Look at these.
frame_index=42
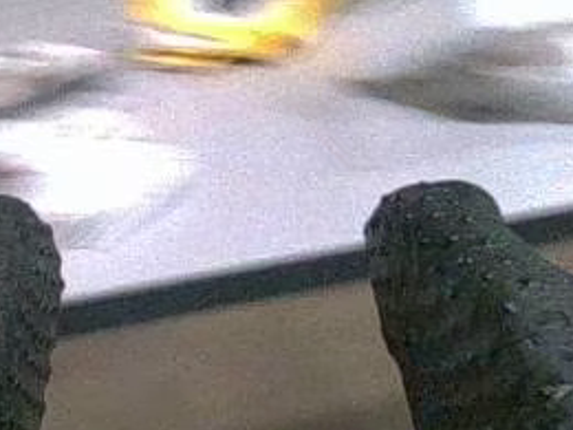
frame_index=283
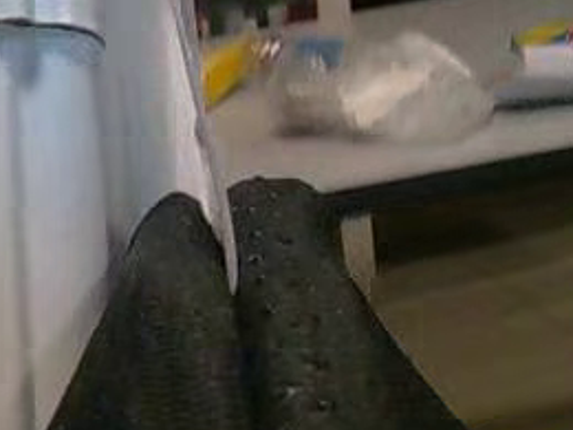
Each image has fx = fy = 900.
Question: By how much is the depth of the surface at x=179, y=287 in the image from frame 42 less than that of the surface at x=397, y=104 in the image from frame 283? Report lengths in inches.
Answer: 12.2 in

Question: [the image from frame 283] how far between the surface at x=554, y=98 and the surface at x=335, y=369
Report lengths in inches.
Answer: 26.2 in

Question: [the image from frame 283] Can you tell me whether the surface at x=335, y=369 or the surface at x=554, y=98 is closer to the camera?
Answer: The surface at x=335, y=369

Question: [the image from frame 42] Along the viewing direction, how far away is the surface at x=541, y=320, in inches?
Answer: 3.0 in

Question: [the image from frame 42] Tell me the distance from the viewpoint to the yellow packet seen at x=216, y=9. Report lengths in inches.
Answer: 24.4 in

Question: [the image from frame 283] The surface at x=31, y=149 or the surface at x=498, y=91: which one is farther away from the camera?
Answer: The surface at x=498, y=91

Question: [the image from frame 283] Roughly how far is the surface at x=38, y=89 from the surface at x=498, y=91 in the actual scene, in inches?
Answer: 24.9 in

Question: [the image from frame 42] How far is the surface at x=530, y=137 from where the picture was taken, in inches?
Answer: 18.0 in

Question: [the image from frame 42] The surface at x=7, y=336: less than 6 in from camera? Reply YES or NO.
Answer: YES

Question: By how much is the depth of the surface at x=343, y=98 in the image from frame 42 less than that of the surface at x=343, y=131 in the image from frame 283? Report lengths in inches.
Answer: 5.9 in

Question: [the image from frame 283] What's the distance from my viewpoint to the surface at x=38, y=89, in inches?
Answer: 3.2 in

